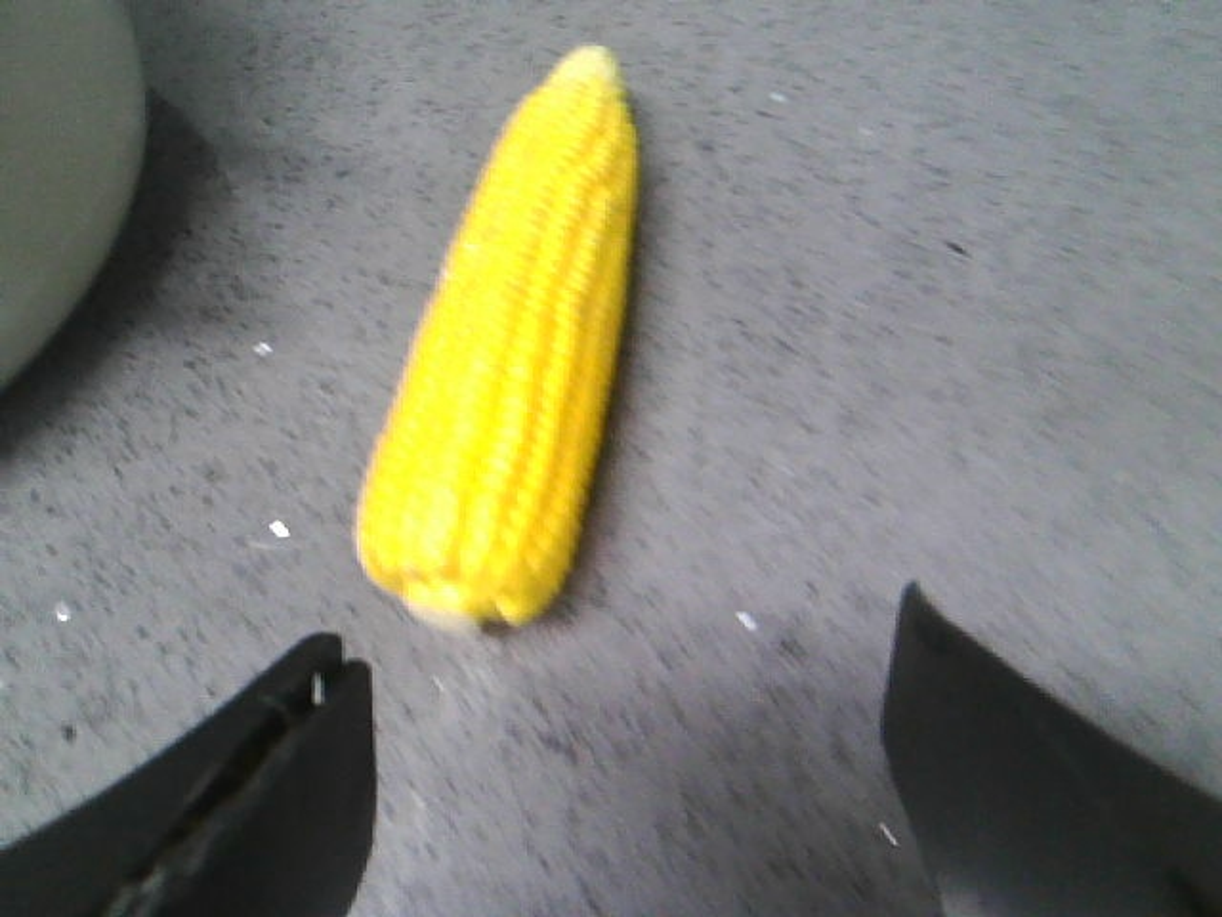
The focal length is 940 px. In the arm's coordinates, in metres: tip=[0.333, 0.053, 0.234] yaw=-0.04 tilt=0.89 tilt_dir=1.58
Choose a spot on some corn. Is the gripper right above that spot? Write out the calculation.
Corn: at (482, 467)
Spot straight below the gripper: (665, 833)
Gap right in the picture ≈ -0.037 m
Gap up in the picture ≈ 0.072 m
Picture right, in the arm's axes = (cos(yaw), sin(yaw)) = (cos(-0.04), sin(-0.04)) = (0.999, -0.040)
Picture up, in the arm's axes = (-sin(yaw), cos(yaw)) = (0.040, 0.999)
Move = gap right × picture right + gap up × picture up = -0.037 × (0.999, -0.040) + 0.072 × (0.040, 0.999) = (-0.034, 0.073) m
Goal = tip + move = (0.333, 0.053) + (-0.034, 0.073) = (0.299, 0.126) m
Length of the move = √((-0.034)² + 0.073²) = 0.081 m
Lined up (within 0.02 m)? 0.081 ≥ 0.02, so no
